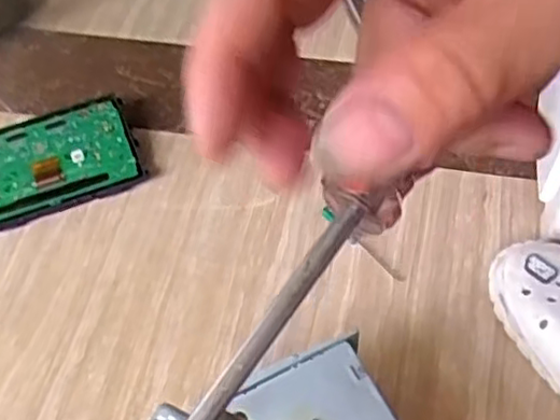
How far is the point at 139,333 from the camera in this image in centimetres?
68.4

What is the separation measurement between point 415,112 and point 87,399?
0.580 meters

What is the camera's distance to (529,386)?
657 millimetres

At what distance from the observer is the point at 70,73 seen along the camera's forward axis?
845 millimetres

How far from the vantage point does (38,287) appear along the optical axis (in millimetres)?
710

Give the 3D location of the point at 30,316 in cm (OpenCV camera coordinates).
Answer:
(-24.2, 10.3, 69.1)

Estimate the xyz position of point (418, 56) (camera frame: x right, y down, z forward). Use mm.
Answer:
(28, -32, 146)

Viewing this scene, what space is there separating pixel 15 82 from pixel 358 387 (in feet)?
1.862

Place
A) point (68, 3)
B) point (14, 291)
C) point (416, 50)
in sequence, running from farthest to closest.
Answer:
point (68, 3) > point (14, 291) > point (416, 50)

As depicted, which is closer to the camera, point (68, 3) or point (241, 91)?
point (241, 91)

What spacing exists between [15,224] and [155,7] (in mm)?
320

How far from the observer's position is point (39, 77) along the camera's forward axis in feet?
2.793

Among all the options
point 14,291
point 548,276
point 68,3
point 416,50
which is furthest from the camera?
point 68,3

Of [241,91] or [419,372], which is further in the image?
[419,372]

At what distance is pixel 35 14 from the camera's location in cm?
88.4

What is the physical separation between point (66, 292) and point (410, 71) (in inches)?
24.28

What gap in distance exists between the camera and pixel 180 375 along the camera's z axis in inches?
26.18

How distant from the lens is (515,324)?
635mm

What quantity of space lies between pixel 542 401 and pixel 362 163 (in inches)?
22.50

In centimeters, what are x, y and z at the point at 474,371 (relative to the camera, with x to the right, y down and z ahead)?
(18.0, 14.9, 65.9)

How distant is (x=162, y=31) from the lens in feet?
2.883

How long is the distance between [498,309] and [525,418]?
99 millimetres

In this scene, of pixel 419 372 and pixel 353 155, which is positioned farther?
pixel 419 372
